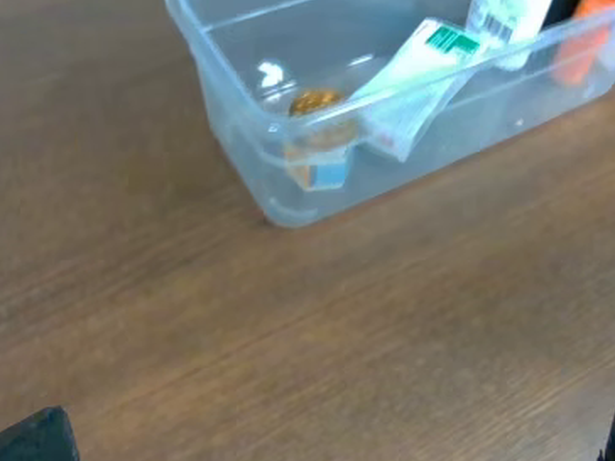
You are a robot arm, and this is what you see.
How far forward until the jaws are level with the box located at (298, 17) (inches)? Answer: 12.4
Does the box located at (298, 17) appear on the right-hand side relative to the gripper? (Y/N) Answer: N.
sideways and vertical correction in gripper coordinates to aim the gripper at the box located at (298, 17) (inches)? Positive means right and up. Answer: [-1.2, 1.8]
